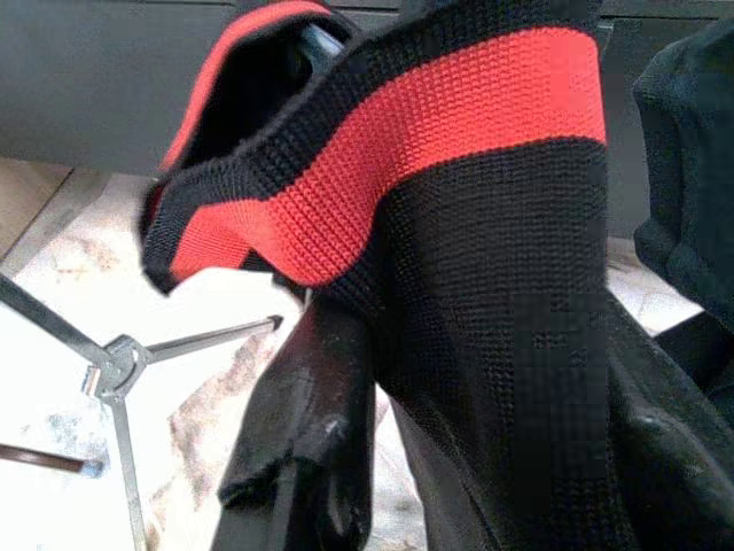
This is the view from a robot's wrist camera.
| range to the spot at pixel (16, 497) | 79.0 centimetres. |
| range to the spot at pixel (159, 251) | 9.1 centimetres. |
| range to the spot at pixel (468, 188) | 6.3 centimetres. |
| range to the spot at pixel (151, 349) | 66.5 centimetres. |
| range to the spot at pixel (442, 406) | 7.6 centimetres. |
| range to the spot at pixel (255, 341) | 90.3 centimetres. |
